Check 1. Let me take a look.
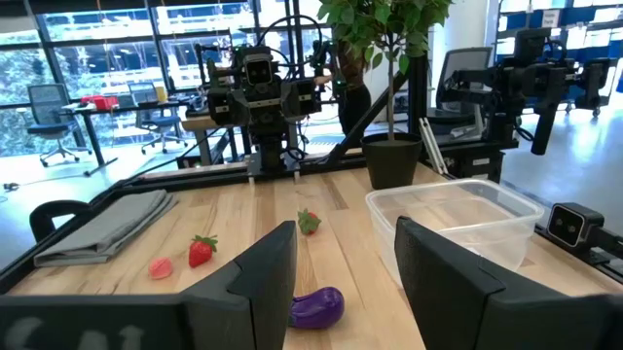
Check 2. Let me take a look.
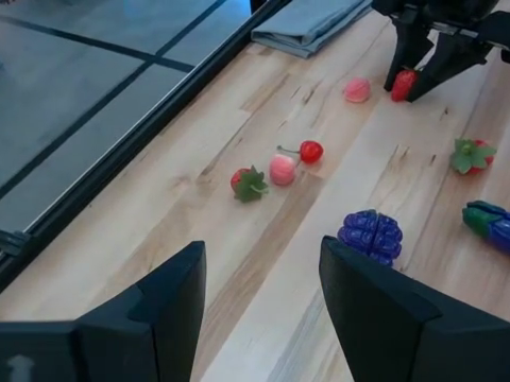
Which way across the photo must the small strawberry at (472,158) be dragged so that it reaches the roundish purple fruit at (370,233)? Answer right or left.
left
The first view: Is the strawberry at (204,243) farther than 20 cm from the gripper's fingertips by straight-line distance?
yes
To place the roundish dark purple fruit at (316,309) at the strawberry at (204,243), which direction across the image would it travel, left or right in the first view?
left
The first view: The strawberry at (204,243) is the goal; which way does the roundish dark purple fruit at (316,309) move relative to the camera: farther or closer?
farther
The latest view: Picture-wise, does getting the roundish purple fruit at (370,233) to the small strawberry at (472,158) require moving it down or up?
up
